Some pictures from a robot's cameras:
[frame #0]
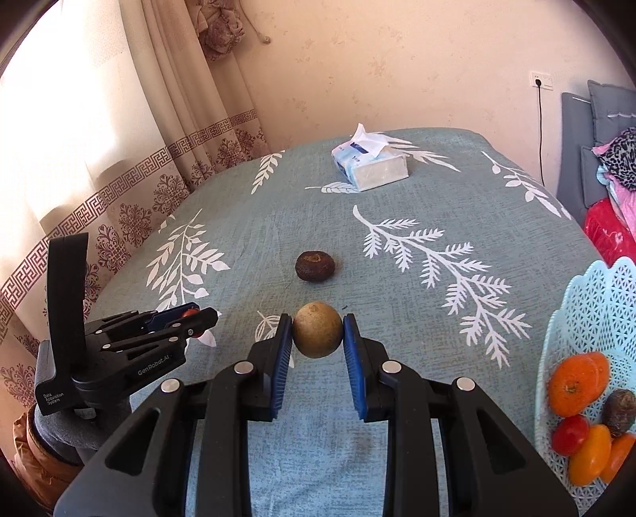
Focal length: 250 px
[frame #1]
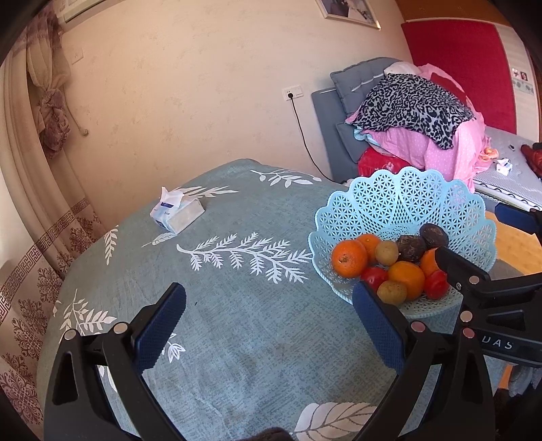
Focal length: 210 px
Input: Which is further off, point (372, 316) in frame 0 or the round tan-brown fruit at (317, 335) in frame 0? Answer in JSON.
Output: {"answer": "point (372, 316) in frame 0"}
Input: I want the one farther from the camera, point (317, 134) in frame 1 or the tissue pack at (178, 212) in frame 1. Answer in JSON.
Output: {"answer": "point (317, 134) in frame 1"}
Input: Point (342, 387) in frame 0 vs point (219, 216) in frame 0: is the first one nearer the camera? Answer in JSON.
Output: {"answer": true}
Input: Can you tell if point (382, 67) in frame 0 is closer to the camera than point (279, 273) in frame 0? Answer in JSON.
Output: {"answer": false}
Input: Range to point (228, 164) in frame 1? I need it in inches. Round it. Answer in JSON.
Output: {"answer_in": 25}
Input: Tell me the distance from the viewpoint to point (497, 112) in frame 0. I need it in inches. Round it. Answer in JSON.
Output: {"answer_in": 31}
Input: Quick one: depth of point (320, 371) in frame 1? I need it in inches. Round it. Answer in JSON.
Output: {"answer_in": 6}
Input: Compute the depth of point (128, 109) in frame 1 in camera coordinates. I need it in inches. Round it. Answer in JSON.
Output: {"answer_in": 34}
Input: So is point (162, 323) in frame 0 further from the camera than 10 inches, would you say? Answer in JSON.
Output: {"answer": false}
